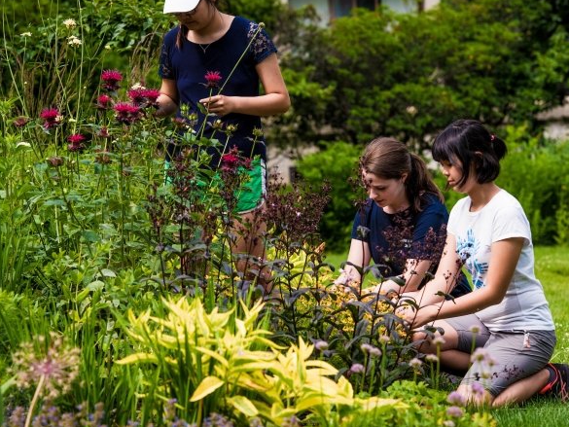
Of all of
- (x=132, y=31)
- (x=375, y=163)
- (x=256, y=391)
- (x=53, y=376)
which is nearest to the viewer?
(x=53, y=376)

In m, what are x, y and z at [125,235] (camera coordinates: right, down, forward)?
(-0.67, 0.10, 4.10)

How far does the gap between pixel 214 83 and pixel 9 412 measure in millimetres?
1786

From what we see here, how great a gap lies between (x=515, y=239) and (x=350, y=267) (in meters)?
1.33

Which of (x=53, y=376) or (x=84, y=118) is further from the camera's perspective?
(x=84, y=118)

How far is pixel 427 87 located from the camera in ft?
63.1

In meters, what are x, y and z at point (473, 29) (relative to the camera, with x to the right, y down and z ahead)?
(3.87, -3.78, 20.03)

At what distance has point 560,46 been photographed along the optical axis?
2121cm

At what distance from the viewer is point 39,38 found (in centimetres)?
696

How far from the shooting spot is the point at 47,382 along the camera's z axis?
2775 mm

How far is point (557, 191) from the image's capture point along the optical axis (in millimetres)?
13445

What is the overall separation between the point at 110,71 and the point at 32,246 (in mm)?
830

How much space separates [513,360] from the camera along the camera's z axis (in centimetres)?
424

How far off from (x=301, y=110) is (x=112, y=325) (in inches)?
663

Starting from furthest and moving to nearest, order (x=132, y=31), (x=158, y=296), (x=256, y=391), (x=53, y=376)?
(x=132, y=31) → (x=158, y=296) → (x=256, y=391) → (x=53, y=376)

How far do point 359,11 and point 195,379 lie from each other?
18278 millimetres

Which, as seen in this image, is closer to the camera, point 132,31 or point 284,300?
point 284,300

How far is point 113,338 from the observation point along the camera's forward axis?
3.63 m

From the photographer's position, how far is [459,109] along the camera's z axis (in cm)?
1956

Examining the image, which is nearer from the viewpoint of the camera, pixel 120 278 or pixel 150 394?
pixel 150 394

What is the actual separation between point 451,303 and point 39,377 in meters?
1.94

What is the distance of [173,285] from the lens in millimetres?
3770

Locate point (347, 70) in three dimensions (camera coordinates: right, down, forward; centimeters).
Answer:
(129, -292, 1981)
